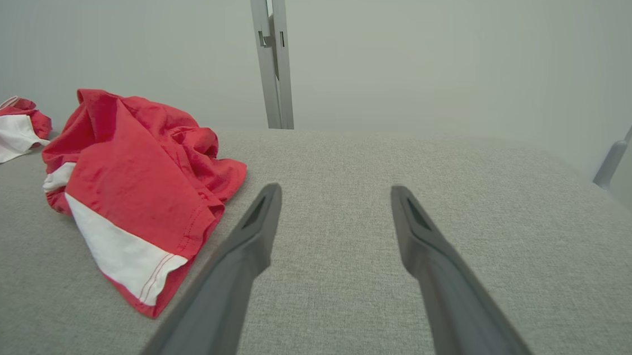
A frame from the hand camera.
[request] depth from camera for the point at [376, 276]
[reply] 8.8 inches
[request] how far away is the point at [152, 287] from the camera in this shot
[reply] 8.2 inches
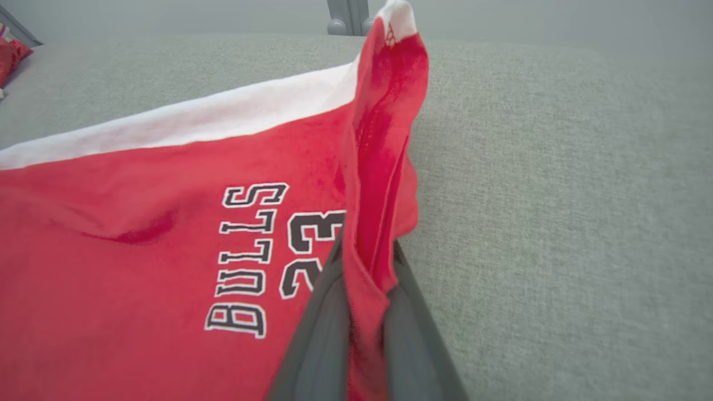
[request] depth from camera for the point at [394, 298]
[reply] 2.7 inches
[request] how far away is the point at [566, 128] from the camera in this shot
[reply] 6.4 inches
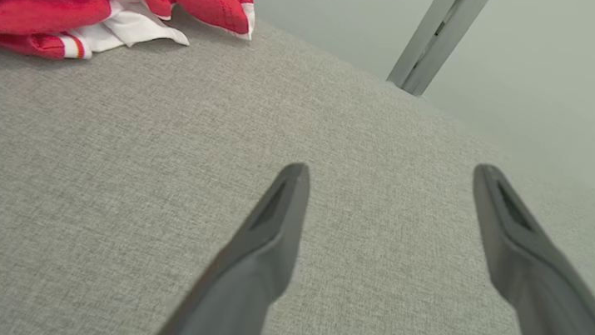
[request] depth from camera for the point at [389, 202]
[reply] 10.9 inches
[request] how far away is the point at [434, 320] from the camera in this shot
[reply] 8.9 inches
